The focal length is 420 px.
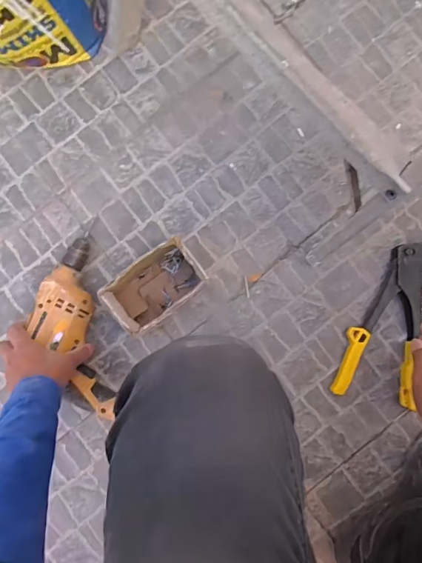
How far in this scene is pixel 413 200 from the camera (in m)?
0.648

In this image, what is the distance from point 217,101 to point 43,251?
1.182ft

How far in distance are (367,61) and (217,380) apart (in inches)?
23.27

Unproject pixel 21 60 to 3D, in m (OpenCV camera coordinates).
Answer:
(-0.271, -0.316, 0.604)

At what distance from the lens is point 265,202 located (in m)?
0.664

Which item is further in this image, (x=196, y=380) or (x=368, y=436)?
(x=368, y=436)

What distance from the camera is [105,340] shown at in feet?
2.177

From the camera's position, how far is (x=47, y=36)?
0.581 m

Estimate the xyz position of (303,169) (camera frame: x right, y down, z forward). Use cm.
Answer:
(14.3, -17.5, 65.6)

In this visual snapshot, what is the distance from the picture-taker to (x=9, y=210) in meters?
0.668

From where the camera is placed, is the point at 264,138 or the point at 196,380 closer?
the point at 196,380

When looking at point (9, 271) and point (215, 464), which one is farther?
point (9, 271)

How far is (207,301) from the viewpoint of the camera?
657 mm

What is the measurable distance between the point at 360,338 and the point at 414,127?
13.49 inches

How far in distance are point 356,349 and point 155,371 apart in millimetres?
397

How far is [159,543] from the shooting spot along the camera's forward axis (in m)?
0.286

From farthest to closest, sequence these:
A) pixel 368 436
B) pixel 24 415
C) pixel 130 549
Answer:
pixel 368 436, pixel 24 415, pixel 130 549

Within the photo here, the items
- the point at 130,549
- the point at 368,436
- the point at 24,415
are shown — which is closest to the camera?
the point at 130,549

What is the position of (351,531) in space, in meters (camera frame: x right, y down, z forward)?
(0.204, 0.364, 0.614)

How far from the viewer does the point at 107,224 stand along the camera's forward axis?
2.169ft

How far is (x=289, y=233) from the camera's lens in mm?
662

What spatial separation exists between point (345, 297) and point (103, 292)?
1.201 feet
